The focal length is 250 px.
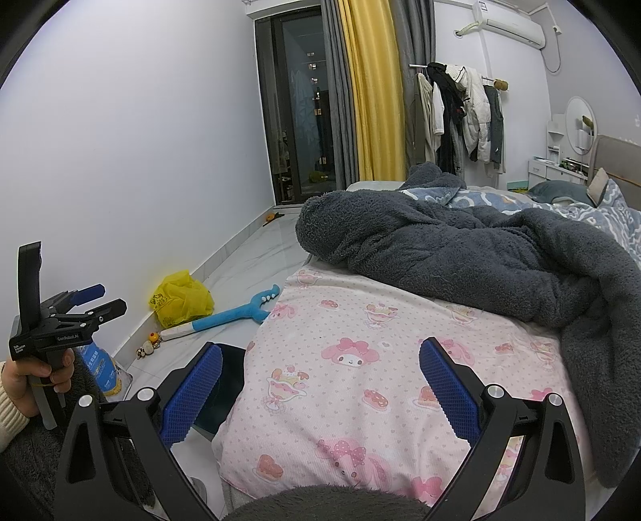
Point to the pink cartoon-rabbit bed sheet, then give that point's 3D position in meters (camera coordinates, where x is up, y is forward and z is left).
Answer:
(353, 360), at (-0.110, 0.285, -0.041)

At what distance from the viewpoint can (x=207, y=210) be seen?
145.6 cm

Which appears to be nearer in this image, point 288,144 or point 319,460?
point 319,460

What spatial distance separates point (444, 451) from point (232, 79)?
2.324 metres

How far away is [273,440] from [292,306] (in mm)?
244

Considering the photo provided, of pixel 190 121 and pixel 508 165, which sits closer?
pixel 190 121

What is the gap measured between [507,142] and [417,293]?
2340mm

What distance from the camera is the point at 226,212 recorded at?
1692mm

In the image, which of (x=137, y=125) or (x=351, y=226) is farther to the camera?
(x=137, y=125)

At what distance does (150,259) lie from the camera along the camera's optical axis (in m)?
1.014

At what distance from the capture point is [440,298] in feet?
1.229

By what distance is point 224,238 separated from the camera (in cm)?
166.9

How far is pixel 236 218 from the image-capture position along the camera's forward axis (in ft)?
5.951

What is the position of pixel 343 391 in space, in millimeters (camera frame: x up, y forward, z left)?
(-133, 247, -26)

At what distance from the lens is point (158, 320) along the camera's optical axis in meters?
1.019

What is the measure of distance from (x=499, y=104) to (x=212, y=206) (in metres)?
2.370

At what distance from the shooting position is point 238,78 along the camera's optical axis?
1.549 metres

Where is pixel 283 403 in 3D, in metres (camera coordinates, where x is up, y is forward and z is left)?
(-0.149, 0.245, 0.041)
